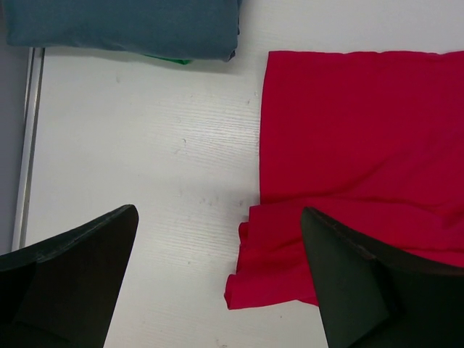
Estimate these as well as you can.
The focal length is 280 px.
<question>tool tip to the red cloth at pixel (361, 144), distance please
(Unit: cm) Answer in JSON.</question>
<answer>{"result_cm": 24.4}</answer>
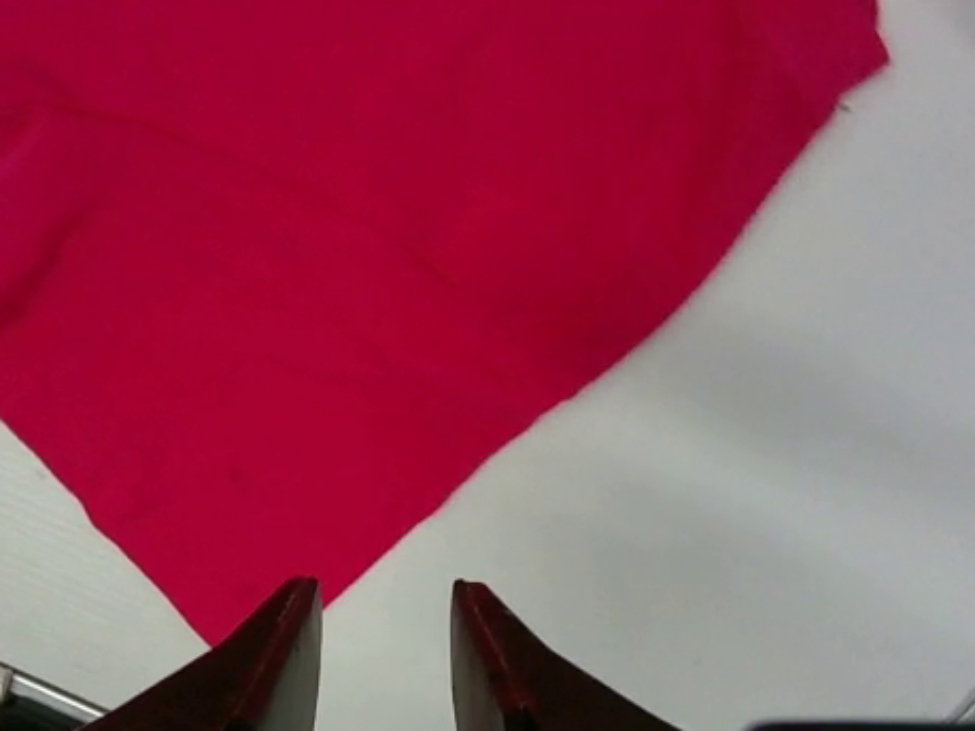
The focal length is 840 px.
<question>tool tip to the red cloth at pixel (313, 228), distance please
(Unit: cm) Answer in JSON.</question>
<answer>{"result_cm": 17.3}</answer>
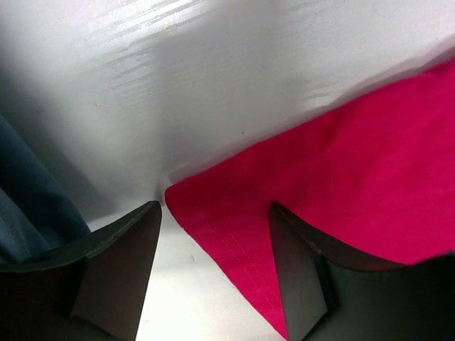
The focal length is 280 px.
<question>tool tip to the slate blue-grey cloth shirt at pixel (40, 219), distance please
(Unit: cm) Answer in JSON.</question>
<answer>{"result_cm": 8.0}</answer>
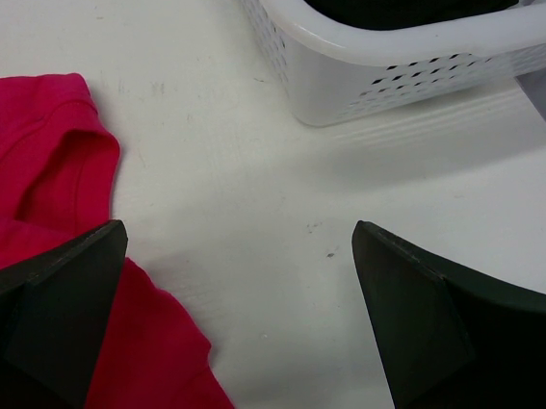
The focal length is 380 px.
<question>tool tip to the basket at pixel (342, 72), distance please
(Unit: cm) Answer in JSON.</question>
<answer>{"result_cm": 7.7}</answer>
